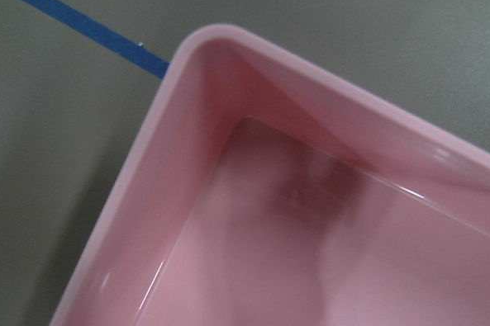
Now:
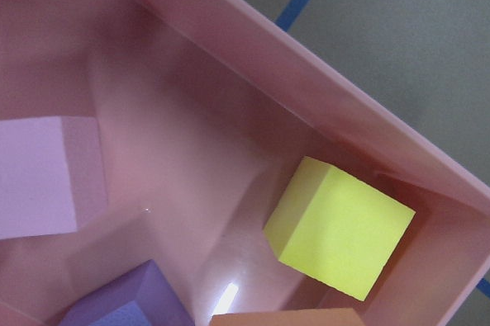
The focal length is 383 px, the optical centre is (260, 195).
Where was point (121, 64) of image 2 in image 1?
[354, 246]
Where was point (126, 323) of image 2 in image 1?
out of view
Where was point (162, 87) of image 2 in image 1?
[401, 264]
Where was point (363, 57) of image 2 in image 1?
out of view
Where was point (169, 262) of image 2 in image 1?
out of view
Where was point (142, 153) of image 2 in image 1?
out of view
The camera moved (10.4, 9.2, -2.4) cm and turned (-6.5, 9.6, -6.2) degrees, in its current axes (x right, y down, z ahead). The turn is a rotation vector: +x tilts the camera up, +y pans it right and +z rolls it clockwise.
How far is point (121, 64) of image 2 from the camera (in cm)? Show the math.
Same point in image 1: (354, 246)
Lens distortion: small
Corrected for the turn = (354, 246) rotated by (6.5, -9.6, 6.2) degrees = (284, 208)
Disparity in x = 284 - 121 = 163 px
Pixels from centre = 284 - 260 = 24 px
Depth = (focal length × move right - pixels from centre × move ahead) / disparity = (383 × 10.4 - 24 × (-2.4)) / 163 = (3983.2 - (-57.6)) / 163 = 4040.8 / 163 = 24.8 cm
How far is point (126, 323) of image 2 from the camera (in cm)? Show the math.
Same point in image 1: out of view, so can't triangulate
Estimated depth ≈ 21.9 cm
